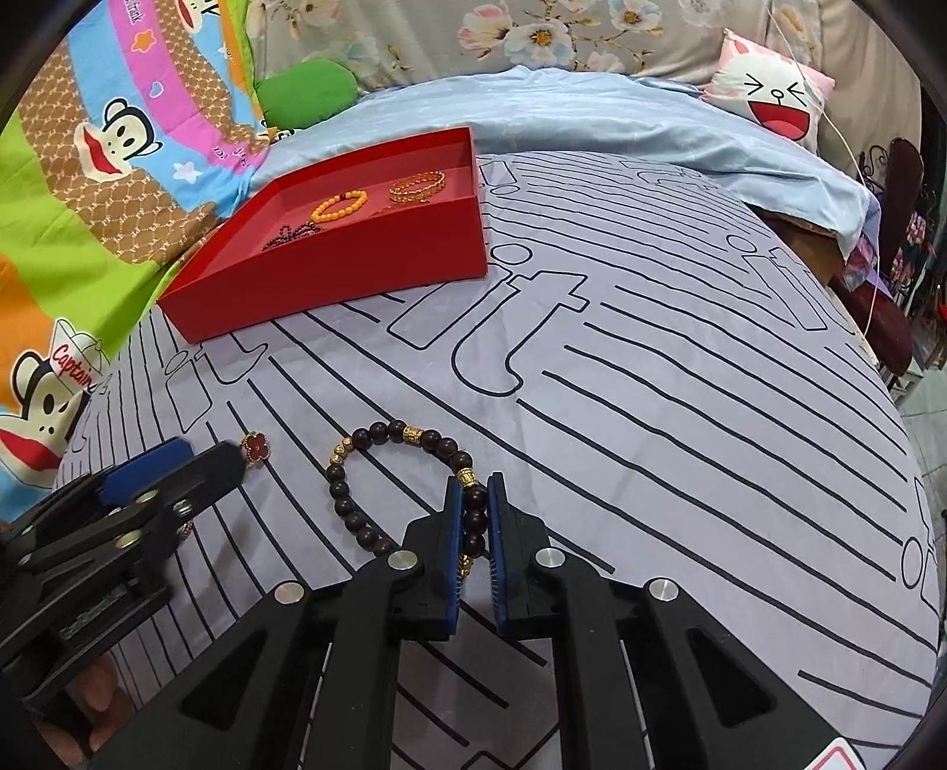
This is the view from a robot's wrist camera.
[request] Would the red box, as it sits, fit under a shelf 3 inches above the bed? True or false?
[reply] True.
